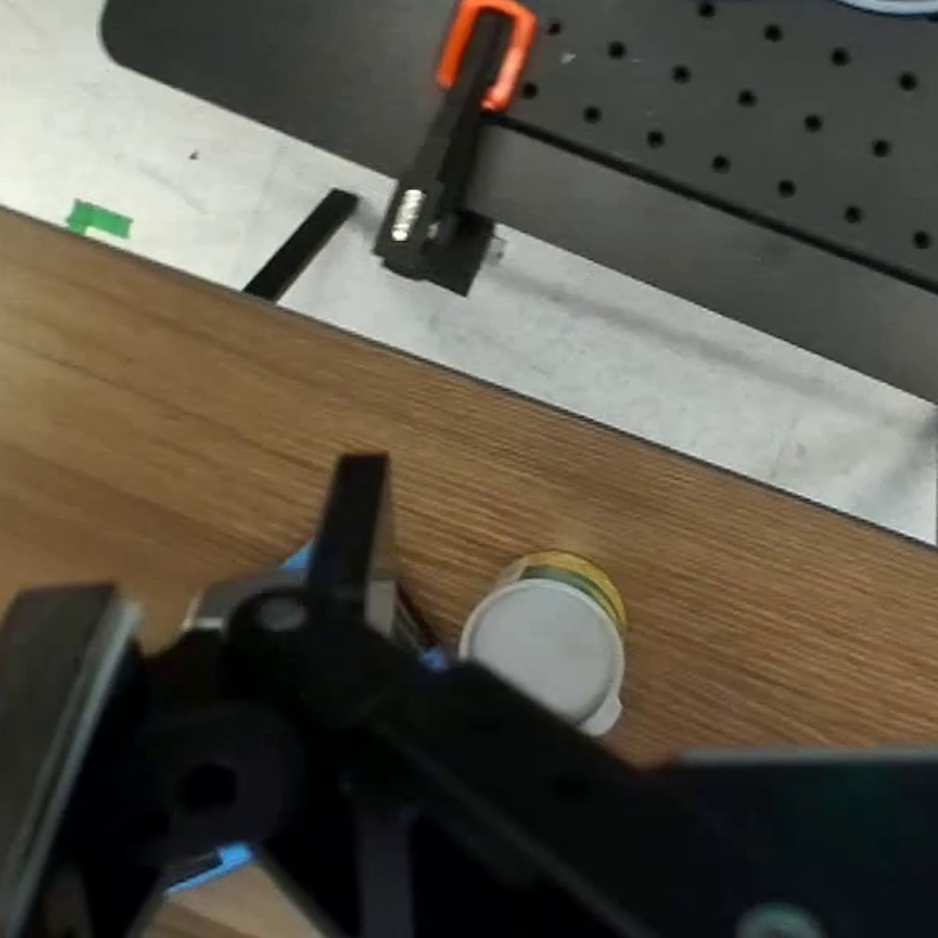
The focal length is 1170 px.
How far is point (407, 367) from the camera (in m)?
0.532
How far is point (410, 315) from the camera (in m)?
1.303
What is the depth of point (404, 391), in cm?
53.2
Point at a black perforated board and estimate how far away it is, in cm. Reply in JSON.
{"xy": [889, 134], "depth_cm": 42.4}
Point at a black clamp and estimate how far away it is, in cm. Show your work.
Position in the image: (434, 238)
Edges: (420, 277), (517, 4)
Size in pixels = √((517 - 420)² + (277 - 4)²) = 290 px
True size ≈ 10.9 cm
Distance from the camera = focal length · true size / size in pixels = 1170 · 10.9 / 290 = 44.0 cm
